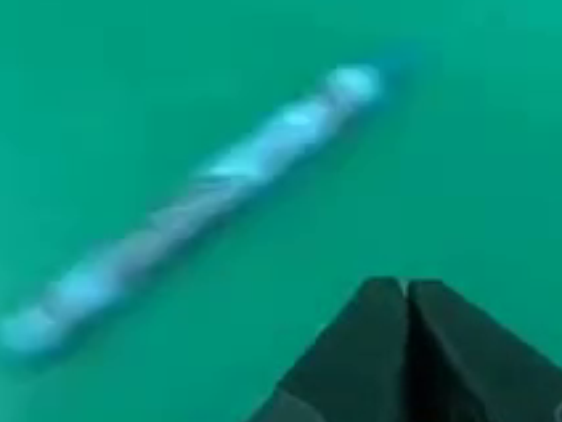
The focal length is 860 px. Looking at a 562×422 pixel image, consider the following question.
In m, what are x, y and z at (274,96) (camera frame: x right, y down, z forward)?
(-0.001, -0.021, 0.158)

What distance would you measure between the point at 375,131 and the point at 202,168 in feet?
0.104

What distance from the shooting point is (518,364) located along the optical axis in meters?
0.080

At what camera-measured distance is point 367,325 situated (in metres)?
0.091

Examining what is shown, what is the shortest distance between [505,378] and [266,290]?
0.076m

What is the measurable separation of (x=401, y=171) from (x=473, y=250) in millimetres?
19

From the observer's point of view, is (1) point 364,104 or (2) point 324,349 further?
(1) point 364,104

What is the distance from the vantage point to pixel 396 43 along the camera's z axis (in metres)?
0.160

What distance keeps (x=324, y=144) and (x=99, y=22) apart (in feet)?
0.160

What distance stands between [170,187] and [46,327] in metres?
0.032

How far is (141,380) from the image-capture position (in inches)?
5.79

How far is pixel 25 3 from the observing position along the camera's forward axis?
16.5 centimetres

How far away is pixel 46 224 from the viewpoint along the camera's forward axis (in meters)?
0.153

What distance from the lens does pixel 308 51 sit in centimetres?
16.0

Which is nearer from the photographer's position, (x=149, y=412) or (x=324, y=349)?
(x=324, y=349)

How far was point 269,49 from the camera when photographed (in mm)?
160

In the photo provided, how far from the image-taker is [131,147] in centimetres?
15.6

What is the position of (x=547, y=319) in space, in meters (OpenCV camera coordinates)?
(0.045, 0.018, 0.145)

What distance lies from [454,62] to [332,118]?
0.084 feet

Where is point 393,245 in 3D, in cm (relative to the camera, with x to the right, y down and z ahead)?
(2.0, 0.6, 15.0)
